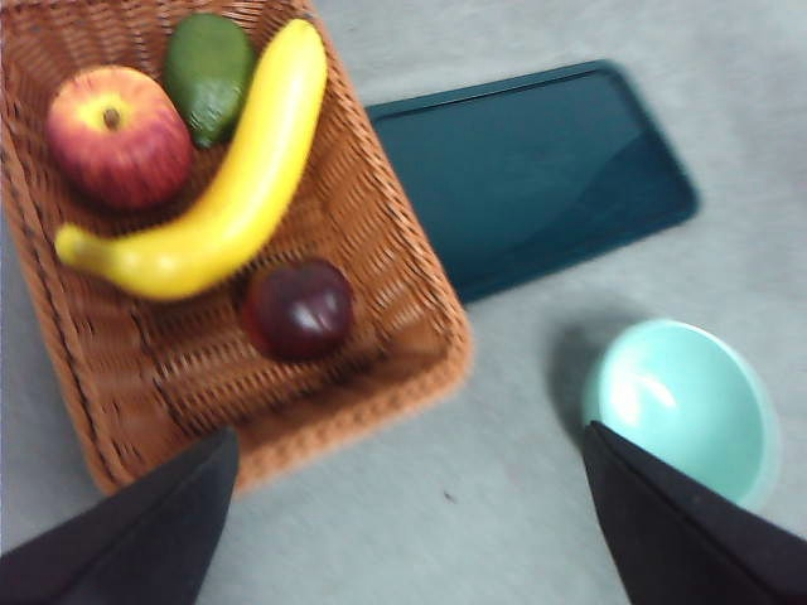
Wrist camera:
If you read the photo like a line of Hebrew text, does the yellow banana come after or before the middle?

after

If a right-to-left scan line sweeps across the photo, does it pass the gripper before or after the green avocado?

before

Cutting the photo along a vertical line between the red apple and the plum, which half, right or left, would the red apple end up in?

left

If the wrist camera were remounted upside down, on which side of the yellow banana would the gripper show up in its photos, right or left?

left

Is the left half of the image free of the red apple?

no

In the picture, is moving to the green avocado from the centre a move towards or away from the left edge?

towards

